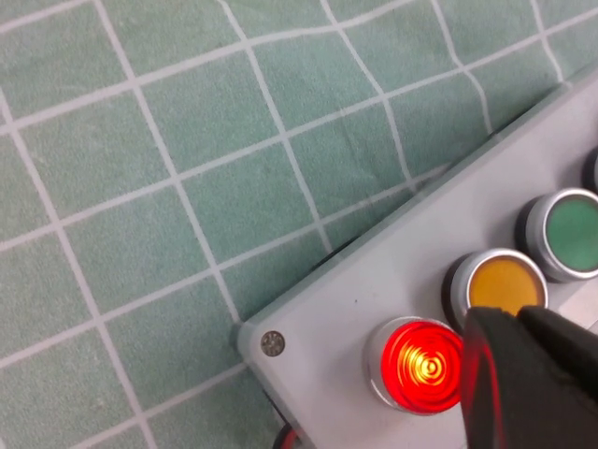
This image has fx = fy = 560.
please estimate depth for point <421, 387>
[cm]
Approximately 15 centimeters
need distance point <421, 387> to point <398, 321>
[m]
Approximately 0.02 meters
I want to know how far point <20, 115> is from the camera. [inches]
Approximately 9 inches
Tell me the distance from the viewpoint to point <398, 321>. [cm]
Approximately 16 centimeters
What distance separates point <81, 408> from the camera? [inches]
Approximately 8 inches
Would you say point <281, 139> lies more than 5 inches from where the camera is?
Yes
